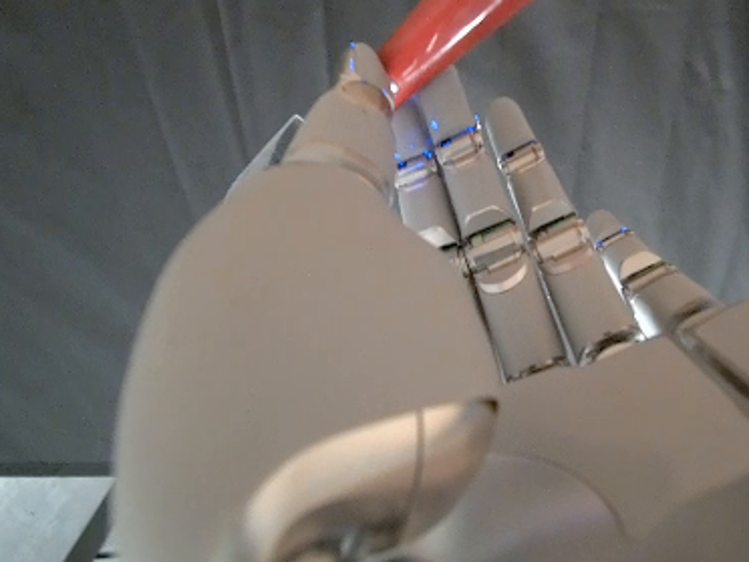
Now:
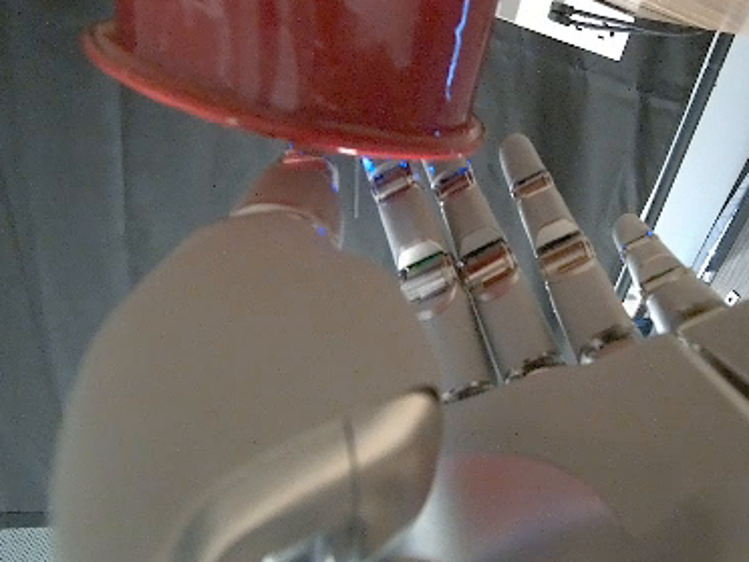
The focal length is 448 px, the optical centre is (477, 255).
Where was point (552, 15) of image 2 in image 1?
out of view
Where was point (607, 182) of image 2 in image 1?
out of view
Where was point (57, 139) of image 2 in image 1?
[282, 111]
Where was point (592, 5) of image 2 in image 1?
out of view
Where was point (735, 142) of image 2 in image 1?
out of view
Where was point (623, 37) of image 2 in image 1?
out of view
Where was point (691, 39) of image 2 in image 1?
out of view
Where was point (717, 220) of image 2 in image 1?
out of view
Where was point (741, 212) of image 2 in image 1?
out of view
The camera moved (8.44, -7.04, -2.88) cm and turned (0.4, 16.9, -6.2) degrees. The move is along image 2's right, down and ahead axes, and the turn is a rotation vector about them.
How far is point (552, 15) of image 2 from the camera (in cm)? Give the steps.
In image 1: out of view, so can't triangulate
Depth ≈ 47.2 cm
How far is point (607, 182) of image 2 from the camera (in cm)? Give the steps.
In image 1: out of view, so can't triangulate
Depth ≈ 65.1 cm
